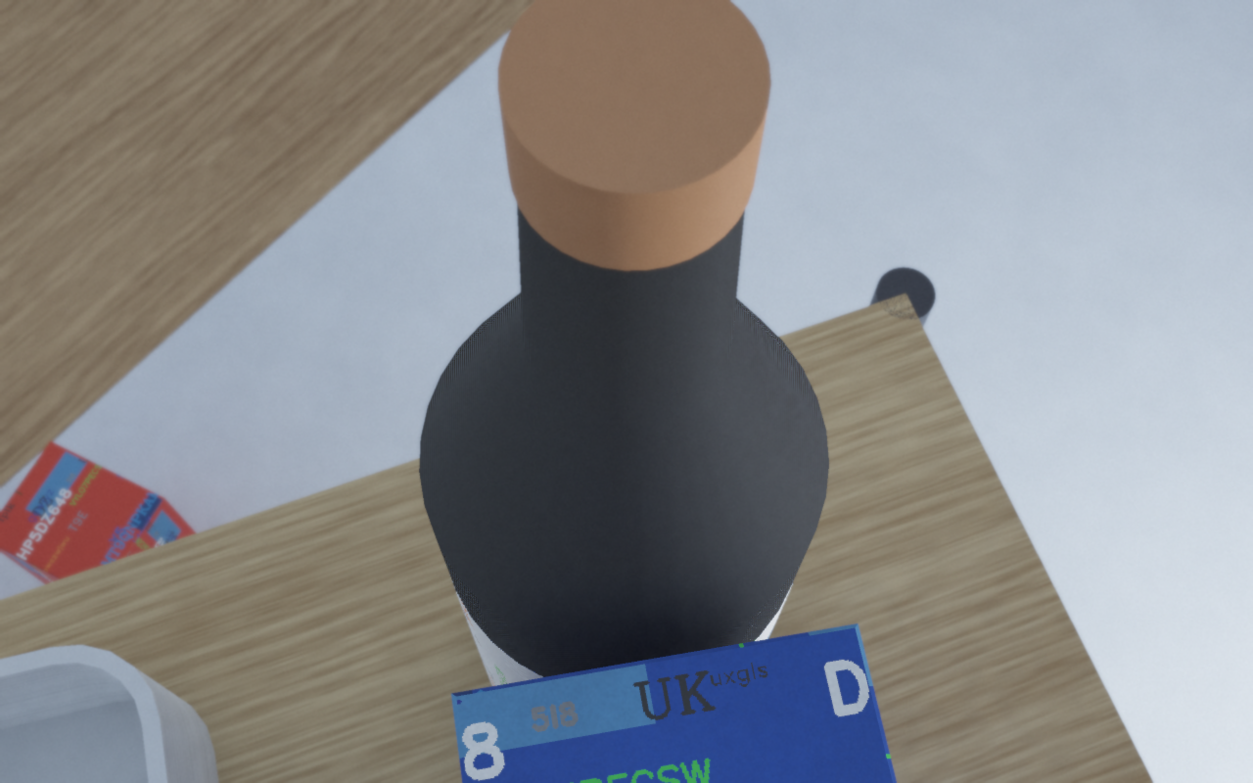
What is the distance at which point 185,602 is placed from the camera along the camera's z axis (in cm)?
43.5

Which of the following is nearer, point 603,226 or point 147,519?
point 603,226

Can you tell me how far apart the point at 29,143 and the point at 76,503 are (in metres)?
1.209

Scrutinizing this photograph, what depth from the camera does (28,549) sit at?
768 mm

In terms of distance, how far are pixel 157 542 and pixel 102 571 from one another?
37.3 cm

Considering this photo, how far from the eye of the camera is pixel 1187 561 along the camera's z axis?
90.5 cm

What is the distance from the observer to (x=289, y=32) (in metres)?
1.895

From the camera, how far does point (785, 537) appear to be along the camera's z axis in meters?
0.242

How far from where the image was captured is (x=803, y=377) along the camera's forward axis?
25.8 cm

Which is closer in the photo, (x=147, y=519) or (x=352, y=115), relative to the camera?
(x=147, y=519)

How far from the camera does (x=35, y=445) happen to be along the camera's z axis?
5.425 ft

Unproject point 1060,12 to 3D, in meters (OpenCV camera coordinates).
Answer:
(0.337, -0.294, 1.079)

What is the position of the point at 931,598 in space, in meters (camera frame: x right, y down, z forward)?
(0.096, 0.065, 0.438)

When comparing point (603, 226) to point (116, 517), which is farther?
point (116, 517)

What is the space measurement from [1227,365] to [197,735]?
0.785 meters

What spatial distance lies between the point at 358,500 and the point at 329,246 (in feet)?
1.879

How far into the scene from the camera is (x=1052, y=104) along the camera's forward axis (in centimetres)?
104.5

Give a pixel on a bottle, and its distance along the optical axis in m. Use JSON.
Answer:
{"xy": [625, 359], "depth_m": 0.184}
